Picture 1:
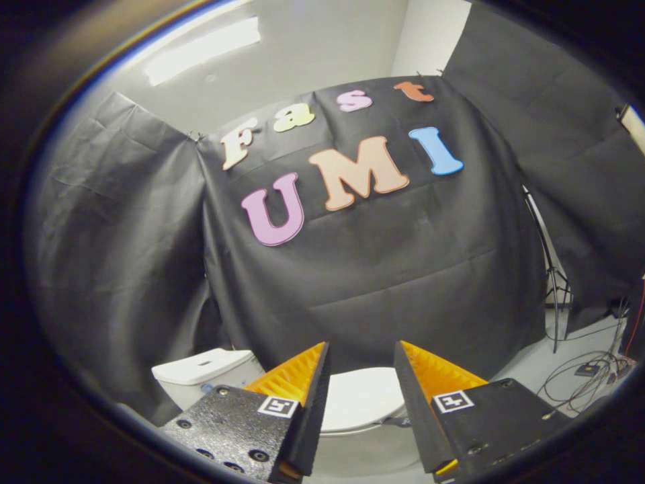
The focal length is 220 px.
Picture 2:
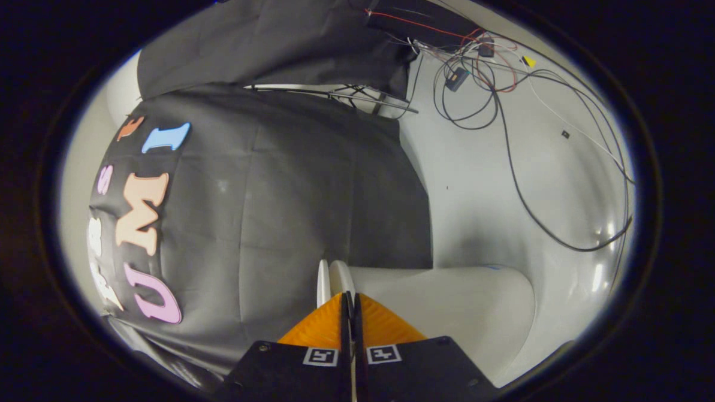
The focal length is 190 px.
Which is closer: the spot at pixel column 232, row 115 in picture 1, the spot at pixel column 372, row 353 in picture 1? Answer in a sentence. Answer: Of the two, the spot at pixel column 232, row 115 in picture 1 and the spot at pixel column 372, row 353 in picture 1, the one nearest the camera is the spot at pixel column 372, row 353 in picture 1.
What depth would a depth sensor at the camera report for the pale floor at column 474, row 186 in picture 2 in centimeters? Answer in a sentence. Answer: In camera coordinates, the pale floor at column 474, row 186 in picture 2 has a depth of 35.4 centimeters.
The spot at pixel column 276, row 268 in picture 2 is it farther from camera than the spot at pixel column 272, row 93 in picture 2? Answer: no
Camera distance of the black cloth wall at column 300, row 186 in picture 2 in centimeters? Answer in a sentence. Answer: The z-distance from the camera to the black cloth wall at column 300, row 186 in picture 2 is 52.8 centimeters.
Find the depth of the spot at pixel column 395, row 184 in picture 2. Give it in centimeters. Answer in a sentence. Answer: The spot at pixel column 395, row 184 in picture 2 has a depth from the camera of 58.4 centimeters.
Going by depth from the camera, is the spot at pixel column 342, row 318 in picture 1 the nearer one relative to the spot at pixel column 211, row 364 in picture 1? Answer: no
